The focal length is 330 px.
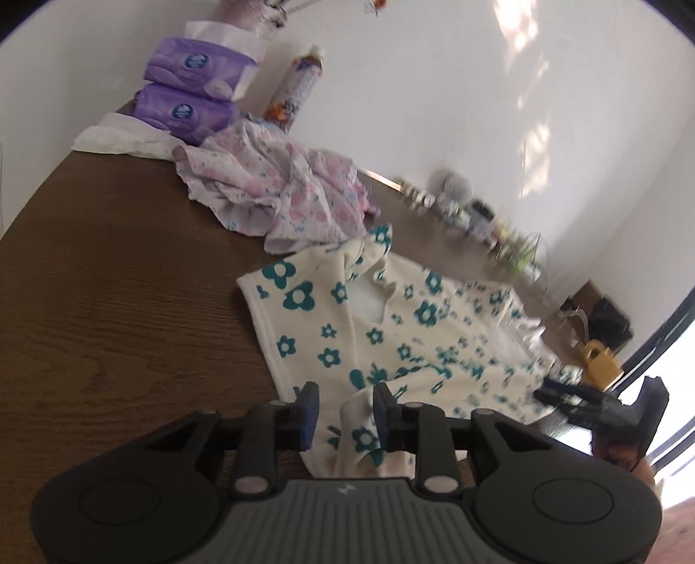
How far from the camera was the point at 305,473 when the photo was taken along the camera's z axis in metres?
0.153

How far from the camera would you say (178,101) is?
11.85 inches

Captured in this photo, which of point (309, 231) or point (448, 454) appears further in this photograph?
point (309, 231)

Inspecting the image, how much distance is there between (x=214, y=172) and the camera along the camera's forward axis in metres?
0.285

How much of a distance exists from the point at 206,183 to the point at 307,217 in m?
0.112

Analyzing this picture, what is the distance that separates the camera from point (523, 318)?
20.51 inches

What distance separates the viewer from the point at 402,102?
2.052 feet

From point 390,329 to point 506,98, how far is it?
81.5 centimetres

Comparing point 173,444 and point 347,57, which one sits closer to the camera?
point 173,444

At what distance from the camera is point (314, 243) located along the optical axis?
308 millimetres

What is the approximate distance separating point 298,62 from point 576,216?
1.316 metres

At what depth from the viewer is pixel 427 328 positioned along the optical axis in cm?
33.4

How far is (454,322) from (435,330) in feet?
0.125

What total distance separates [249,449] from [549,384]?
452 mm

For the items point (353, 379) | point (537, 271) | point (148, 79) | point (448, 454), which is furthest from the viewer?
point (537, 271)

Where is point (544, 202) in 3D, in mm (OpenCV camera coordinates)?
(752, -429, 1021)

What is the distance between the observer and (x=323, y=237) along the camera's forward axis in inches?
12.17

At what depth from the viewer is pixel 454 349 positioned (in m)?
0.335

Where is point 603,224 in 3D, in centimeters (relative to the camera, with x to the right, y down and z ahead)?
(135.5, -47.6, 126.6)

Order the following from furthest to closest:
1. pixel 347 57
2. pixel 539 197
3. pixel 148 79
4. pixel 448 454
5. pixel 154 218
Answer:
1. pixel 539 197
2. pixel 347 57
3. pixel 148 79
4. pixel 154 218
5. pixel 448 454

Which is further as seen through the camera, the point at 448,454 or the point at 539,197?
the point at 539,197

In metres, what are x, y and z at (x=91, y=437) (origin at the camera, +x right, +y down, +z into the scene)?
(-0.119, 0.057, 0.106)

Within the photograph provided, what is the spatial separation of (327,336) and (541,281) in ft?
4.084
